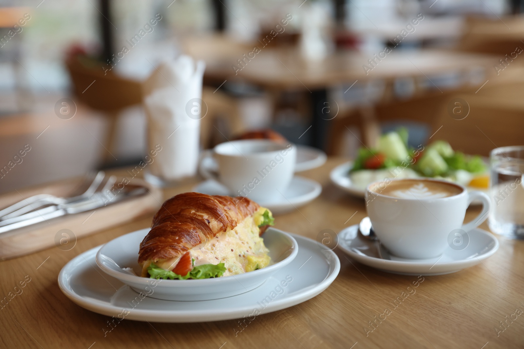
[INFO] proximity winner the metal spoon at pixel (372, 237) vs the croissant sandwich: croissant sandwich
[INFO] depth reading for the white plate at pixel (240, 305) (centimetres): 63
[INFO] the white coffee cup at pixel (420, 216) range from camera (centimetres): 71
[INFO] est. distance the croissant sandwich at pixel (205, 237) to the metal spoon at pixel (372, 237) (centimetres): 20
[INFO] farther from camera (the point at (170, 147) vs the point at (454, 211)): point at (170, 147)
